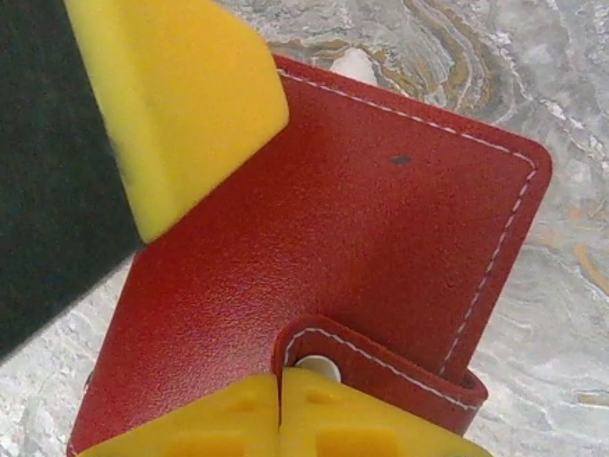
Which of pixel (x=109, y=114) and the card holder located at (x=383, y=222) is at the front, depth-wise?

That would be pixel (x=109, y=114).

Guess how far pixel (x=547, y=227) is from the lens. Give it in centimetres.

The depth is 19.3 cm.

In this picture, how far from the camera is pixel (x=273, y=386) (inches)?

It's roughly 3.4 in from the lens.

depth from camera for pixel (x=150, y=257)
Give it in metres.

0.109 m, roughly.

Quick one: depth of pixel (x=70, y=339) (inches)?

Estimated at 10.1 in.

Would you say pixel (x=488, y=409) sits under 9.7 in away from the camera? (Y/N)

Y

